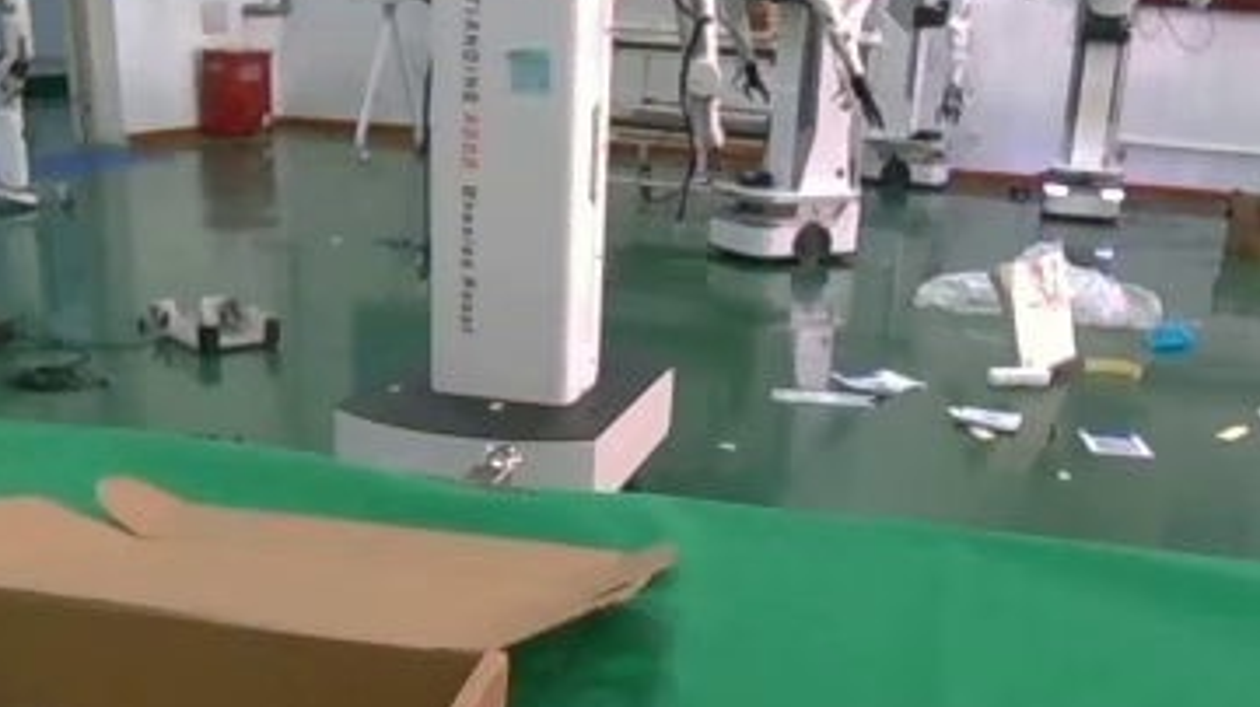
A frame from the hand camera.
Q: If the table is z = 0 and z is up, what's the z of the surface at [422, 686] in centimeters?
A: 3.2 centimeters
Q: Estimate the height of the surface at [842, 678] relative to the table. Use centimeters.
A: 0.0 centimeters
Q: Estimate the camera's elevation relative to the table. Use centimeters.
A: 26.9 centimeters
